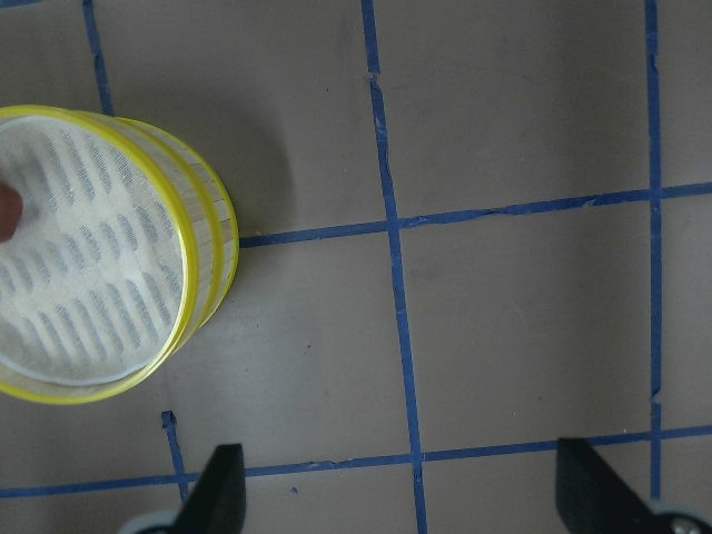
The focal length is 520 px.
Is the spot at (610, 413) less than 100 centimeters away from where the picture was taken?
yes
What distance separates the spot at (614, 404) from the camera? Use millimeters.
About 506 millimeters.
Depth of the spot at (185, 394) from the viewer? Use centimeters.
Somewhere near 52.2 centimeters.
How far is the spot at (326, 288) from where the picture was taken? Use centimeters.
About 49.4 centimeters.
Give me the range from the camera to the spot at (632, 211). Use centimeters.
I'd say 46.6 centimeters.
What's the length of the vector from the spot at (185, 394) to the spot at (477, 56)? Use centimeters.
Estimated: 42.3 centimeters.
